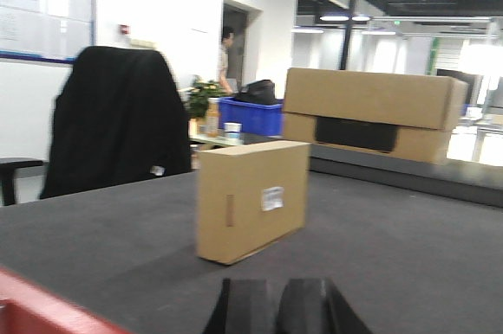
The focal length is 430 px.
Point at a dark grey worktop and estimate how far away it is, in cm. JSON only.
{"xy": [416, 251], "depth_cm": 67.7}
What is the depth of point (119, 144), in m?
1.226
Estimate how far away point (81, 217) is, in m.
0.716
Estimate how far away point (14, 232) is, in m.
0.626
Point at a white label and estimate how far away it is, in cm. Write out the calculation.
Pixel: (272, 198)
Endpoints: (273, 187), (273, 209)
Size in pixels = 209 - 187 = 22 px
Actual size ~ 3.3 cm
Distance = focal length * actual size / size in pixels = 430 * 3.3 / 22 = 64.5 cm
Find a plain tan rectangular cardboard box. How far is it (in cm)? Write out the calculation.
Pixel: (251, 200)
Endpoints: (252, 144), (252, 253)
Size in pixels = 253 - 144 = 109 px
Actual size ~ 15.3 cm
Distance = focal length * actual size / size in pixels = 430 * 15.3 / 109 = 60.4 cm
